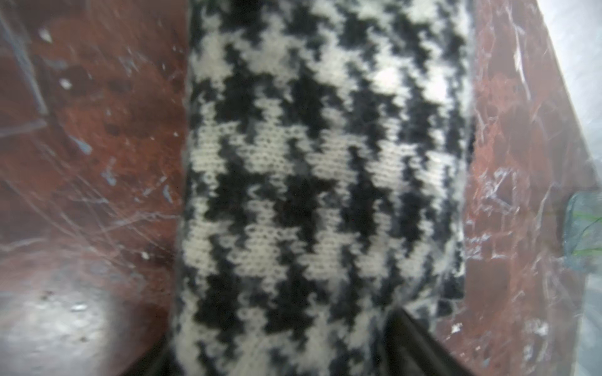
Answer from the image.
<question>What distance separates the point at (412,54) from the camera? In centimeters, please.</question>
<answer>6.4cm, roughly.</answer>
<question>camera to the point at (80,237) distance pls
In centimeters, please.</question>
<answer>It's 7.9cm away.</answer>
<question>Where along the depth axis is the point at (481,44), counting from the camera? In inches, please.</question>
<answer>Close to 8.3in.</answer>
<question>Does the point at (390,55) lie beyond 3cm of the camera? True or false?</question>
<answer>true</answer>
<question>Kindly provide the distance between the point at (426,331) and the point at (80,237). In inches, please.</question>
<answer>Somewhere around 4.8in.</answer>
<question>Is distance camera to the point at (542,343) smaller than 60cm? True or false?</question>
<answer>true</answer>
